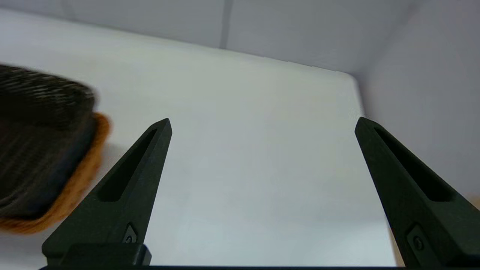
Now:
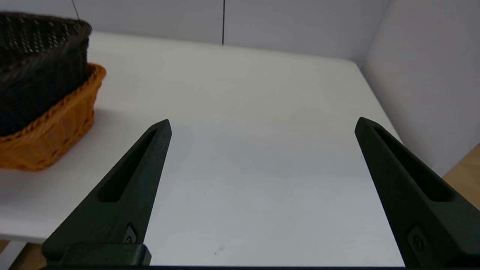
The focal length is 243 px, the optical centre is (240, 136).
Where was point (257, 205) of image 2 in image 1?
[243, 257]
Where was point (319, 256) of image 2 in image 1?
out of view
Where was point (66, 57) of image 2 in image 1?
[77, 136]
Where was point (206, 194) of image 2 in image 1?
[202, 245]
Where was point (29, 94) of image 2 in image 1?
[51, 182]
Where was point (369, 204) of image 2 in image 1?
[332, 256]
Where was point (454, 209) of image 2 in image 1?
on the gripper
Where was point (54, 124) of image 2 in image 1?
[72, 194]
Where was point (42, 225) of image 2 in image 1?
out of view
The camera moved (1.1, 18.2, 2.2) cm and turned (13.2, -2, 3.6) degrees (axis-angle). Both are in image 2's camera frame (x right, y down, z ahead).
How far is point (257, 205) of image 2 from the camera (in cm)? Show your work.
Match in image 1: (243, 257)
Lens distortion: small
With the camera's turn undone = (243, 257) rotated by (-13.2, 2, -3.6) degrees = (264, 337)
Parallax in y = 337 − 205 = 132 px
Pixels from centre = 337 − 136 = 201 px
Depth = (focal length × move down − pixels from centre × move ahead) / parallax = (243 × 18.2 − 201 × 2.2) / 132 = (4422.6 − 442.2) / 132 = 3980.4 / 132 = 30.2 cm
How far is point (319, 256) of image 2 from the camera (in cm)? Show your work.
Match in image 1: out of view, so can't triangulate
Depth by eye ≈ 25.9 cm
